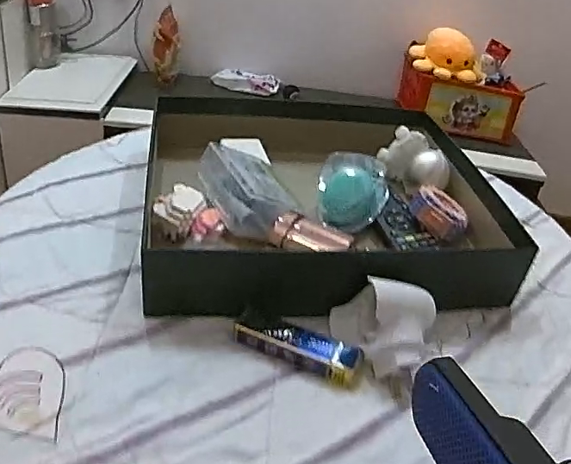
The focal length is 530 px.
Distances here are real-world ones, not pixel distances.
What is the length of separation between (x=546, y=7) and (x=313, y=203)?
1.427 m

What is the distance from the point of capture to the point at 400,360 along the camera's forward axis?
30.3 cm

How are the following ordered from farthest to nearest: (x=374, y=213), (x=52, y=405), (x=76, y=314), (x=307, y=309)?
1. (x=374, y=213)
2. (x=307, y=309)
3. (x=76, y=314)
4. (x=52, y=405)

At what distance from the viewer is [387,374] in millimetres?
312

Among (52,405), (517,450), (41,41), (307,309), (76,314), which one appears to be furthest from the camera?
(41,41)

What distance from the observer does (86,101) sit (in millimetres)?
1236

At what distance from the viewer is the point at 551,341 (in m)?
0.359

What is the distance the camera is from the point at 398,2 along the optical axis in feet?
4.683

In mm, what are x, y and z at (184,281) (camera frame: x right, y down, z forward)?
(-60, 30, 316)

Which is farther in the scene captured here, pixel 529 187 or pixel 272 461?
pixel 529 187

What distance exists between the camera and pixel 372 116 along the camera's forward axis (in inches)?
20.88

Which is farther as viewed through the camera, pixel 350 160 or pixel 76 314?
pixel 350 160

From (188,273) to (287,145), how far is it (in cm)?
24.9

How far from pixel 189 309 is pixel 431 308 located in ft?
0.503

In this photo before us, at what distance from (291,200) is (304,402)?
0.163 metres

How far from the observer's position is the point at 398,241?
411 mm

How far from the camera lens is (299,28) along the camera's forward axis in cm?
147.1

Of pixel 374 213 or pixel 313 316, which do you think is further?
pixel 374 213

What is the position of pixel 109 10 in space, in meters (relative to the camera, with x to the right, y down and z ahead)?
(-0.502, -0.656, 1.408)

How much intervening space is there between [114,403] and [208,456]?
60 millimetres

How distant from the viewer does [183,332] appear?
0.322 metres

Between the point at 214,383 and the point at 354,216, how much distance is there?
183mm

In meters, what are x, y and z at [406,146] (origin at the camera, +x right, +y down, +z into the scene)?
(0.116, -0.079, 0.486)
